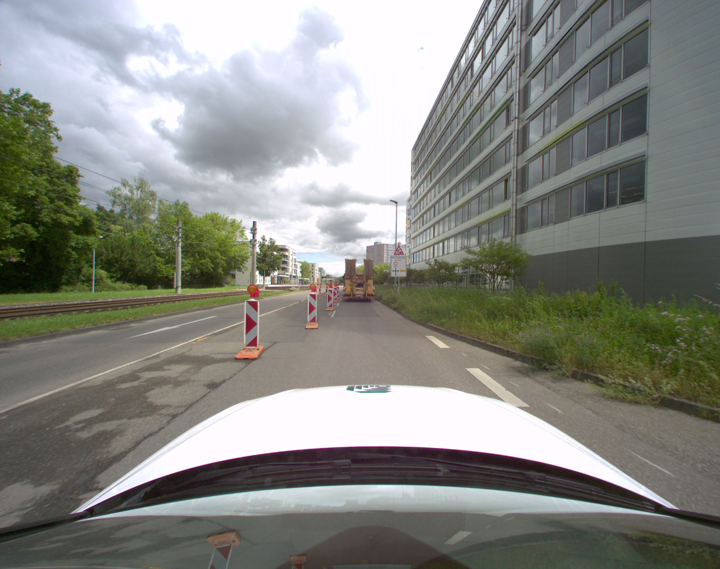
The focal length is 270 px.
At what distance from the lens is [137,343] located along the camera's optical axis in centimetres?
683

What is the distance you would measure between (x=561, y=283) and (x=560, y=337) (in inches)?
635

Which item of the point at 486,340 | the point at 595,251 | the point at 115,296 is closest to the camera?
the point at 486,340

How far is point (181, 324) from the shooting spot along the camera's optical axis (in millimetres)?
9798

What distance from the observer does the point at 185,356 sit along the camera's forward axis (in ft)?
18.4

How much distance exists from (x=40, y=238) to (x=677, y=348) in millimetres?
38049

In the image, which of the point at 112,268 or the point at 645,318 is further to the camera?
the point at 112,268

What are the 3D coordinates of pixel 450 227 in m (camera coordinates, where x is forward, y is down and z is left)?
(37.00, -7.52, -11.73)

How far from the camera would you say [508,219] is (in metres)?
23.6

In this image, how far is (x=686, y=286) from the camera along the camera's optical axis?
39.5ft

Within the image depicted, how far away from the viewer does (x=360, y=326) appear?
9.46 m

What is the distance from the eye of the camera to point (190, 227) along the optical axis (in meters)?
47.6

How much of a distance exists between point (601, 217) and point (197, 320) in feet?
69.4

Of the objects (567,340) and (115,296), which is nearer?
(567,340)

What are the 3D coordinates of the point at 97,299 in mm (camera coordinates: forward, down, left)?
(20007, 1199, 19831)

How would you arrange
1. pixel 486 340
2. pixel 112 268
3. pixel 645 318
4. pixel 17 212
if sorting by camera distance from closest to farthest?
1. pixel 645 318
2. pixel 486 340
3. pixel 17 212
4. pixel 112 268

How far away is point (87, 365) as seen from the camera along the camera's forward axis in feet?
16.1

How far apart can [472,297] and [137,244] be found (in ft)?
158

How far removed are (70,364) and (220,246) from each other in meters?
58.5

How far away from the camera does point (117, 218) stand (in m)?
44.2

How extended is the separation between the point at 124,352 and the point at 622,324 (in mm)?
10103

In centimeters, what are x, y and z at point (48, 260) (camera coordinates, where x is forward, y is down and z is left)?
(2740, -222, 3223)

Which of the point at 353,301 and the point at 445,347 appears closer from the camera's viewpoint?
the point at 445,347
